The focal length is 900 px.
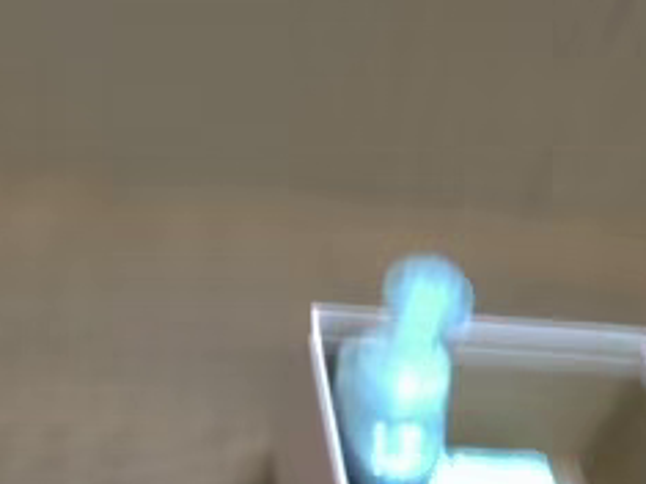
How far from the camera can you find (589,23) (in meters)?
0.646

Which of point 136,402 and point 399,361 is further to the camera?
point 136,402

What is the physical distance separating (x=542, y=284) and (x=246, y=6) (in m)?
0.292

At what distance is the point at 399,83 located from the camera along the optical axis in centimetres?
64.9

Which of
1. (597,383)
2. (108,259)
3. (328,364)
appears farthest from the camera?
(108,259)

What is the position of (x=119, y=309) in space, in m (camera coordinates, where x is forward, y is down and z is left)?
(0.547, 0.042, 0.126)

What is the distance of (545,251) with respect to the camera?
70.4 cm

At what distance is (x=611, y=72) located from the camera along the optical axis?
676 millimetres

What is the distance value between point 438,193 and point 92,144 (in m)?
0.270

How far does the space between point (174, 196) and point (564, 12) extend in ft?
1.003

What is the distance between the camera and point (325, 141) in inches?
26.32

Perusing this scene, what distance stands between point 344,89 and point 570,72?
168 millimetres

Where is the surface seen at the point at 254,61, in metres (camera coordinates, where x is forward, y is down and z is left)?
(0.619, -0.123, 0.048)

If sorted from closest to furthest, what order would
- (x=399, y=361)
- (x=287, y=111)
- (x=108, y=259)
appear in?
1. (x=399, y=361)
2. (x=108, y=259)
3. (x=287, y=111)

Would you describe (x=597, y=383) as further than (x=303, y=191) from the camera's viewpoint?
No

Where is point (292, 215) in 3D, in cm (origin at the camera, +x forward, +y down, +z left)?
(66.8, -1.9, 2.3)

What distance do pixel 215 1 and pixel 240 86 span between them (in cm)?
6.5

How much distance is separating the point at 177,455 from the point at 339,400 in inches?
4.99

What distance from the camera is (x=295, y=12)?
603 mm

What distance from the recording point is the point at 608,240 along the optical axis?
0.740 meters

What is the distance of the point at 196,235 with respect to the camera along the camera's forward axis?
624mm

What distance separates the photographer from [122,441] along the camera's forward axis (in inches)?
18.33

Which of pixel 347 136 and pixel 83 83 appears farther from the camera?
pixel 347 136
